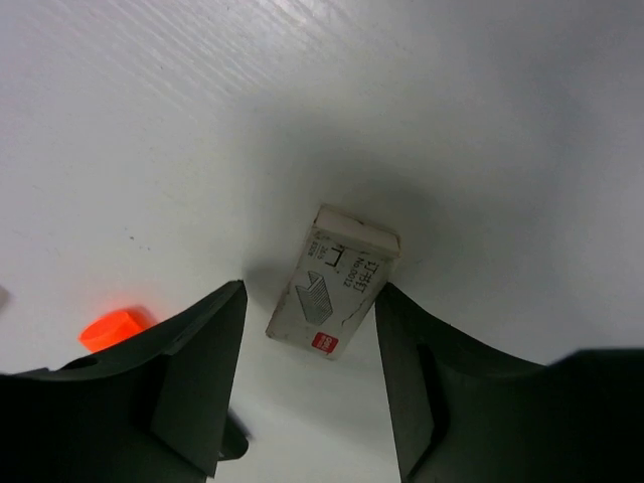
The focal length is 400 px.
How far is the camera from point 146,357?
0.253 ft

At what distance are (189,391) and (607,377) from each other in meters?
0.083

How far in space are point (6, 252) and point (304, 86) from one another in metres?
0.145

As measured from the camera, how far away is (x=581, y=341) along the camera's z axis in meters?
0.150

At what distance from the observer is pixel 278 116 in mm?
117

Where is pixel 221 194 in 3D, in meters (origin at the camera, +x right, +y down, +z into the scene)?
(-0.035, -0.016, 0.135)

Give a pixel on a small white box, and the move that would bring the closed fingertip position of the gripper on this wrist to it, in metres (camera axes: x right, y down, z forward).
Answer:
(334,284), offset (0.010, -0.004, -0.017)

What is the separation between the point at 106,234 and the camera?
5.95 inches

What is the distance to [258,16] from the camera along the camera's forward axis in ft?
0.340

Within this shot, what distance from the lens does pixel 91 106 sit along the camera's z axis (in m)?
0.123

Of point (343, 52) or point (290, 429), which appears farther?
point (290, 429)

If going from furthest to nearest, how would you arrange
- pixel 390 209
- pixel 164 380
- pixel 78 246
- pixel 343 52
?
pixel 78 246, pixel 390 209, pixel 343 52, pixel 164 380

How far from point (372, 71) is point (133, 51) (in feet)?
0.226

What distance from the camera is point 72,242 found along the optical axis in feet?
0.509

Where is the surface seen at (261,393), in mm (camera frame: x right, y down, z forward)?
(-32, 75, 194)

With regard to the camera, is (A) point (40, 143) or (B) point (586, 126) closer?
(B) point (586, 126)

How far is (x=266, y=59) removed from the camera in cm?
10.9

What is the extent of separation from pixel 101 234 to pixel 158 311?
41mm
